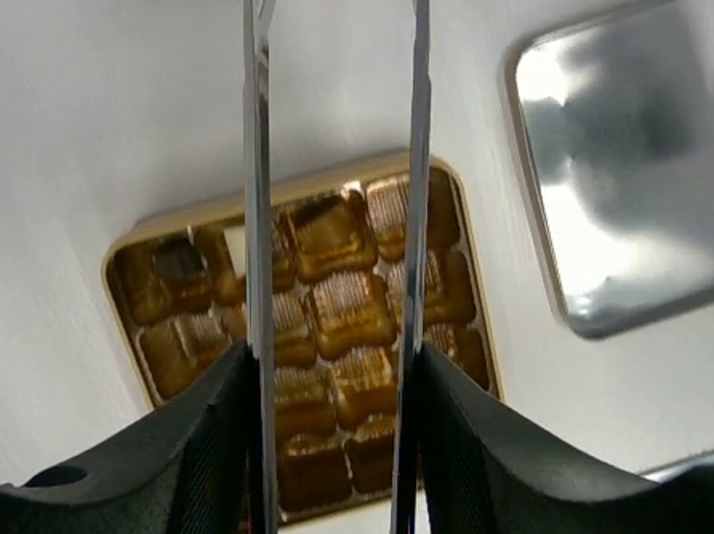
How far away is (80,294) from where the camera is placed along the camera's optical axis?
0.356 meters

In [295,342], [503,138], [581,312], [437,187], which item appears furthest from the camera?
[581,312]

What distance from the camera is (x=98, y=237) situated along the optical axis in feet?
1.144

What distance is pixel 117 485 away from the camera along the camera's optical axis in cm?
6.7

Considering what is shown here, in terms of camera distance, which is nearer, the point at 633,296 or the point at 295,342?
the point at 295,342

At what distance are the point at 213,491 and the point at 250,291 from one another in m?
0.246

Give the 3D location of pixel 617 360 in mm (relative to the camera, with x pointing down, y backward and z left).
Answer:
(61, -405, -168)

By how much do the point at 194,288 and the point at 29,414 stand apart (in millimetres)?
145

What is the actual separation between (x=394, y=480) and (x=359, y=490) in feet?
0.737

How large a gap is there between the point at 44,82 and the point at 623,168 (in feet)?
1.068

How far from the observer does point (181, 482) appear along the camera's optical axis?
0.243 feet

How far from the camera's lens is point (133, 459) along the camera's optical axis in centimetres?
7.9

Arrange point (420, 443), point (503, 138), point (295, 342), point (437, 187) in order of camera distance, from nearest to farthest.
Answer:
point (420, 443), point (437, 187), point (295, 342), point (503, 138)

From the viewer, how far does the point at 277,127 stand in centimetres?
34.4

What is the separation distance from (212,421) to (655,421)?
402 millimetres

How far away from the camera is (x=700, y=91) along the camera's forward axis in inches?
14.35

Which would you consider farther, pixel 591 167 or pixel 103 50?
pixel 591 167

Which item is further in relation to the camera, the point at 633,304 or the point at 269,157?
the point at 633,304

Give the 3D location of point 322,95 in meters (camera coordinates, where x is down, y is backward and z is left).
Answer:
(-0.093, -0.342, 0.019)

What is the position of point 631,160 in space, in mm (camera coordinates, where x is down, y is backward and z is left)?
(-62, -371, -161)

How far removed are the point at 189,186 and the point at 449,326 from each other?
16.1 cm

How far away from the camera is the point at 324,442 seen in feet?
1.128

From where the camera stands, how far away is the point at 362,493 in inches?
13.81
